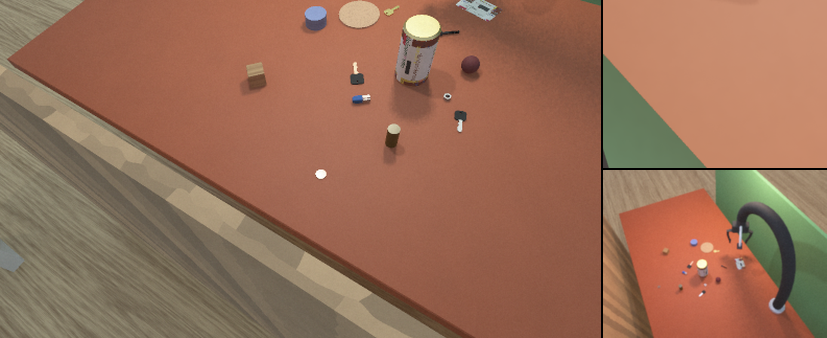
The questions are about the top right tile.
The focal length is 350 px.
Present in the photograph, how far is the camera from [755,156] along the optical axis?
0.922 feet

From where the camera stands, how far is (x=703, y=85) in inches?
9.57

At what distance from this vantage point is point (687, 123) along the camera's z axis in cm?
26.6

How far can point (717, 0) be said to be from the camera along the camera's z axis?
8.05 inches

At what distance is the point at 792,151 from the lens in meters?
0.274

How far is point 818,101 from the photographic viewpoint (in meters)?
0.242
